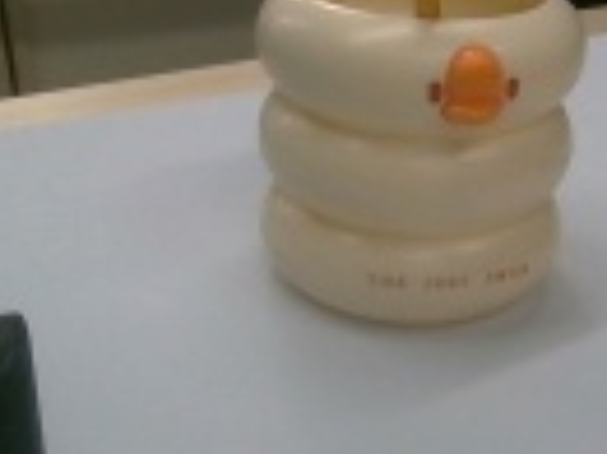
How far is pixel (549, 118) from me, looking through this camera?
a) 307 millimeters
b) 630 millimeters

a

What distance separates pixel (549, 122) from the camera?
a) 307 millimeters
b) 155 millimeters
c) 78 millimeters

a

Tell me how far it is between pixel (549, 122) and pixel (11, 368).
a) 541 millimeters
b) 247 millimeters
c) 1185 millimeters
d) 112 millimeters

b

Tell me: pixel (183, 25) or pixel (493, 71), which is nearer the camera?
a) pixel (493, 71)
b) pixel (183, 25)

a

need distance pixel (493, 71) to pixel (220, 2)
a) 678 millimeters
b) 315 millimeters
c) 1457 millimeters
d) 146 millimeters

c

How far is pixel (220, 2) from me, looking through this camera?
a) 1686 millimeters
b) 1130 millimeters

a

Depth reading at pixel (11, 368)?
a) 47 millimeters
b) 86 millimeters

b

